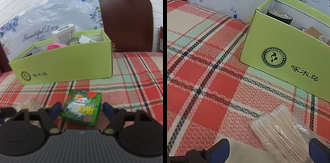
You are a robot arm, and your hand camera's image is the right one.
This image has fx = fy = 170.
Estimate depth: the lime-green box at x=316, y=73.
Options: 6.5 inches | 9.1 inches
9.1 inches
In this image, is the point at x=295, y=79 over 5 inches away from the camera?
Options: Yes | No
Yes
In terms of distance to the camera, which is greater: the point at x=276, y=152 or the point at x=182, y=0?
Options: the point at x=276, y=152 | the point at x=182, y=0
the point at x=182, y=0
